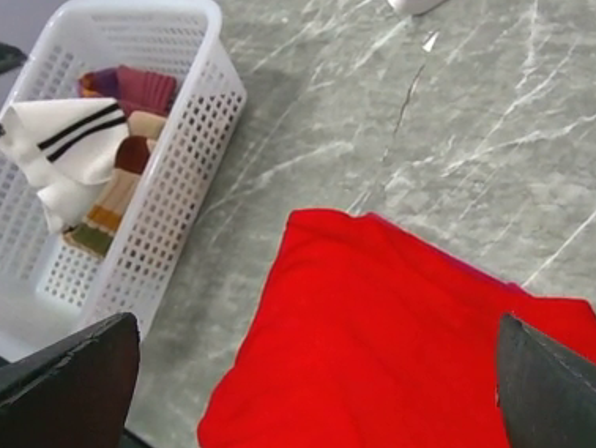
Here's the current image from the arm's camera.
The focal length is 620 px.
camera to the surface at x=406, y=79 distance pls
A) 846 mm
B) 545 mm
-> B
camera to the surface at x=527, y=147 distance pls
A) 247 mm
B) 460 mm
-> B
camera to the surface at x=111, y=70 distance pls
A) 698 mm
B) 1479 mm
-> A
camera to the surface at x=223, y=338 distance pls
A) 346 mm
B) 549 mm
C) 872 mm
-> B
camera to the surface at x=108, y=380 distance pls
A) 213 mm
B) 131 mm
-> B
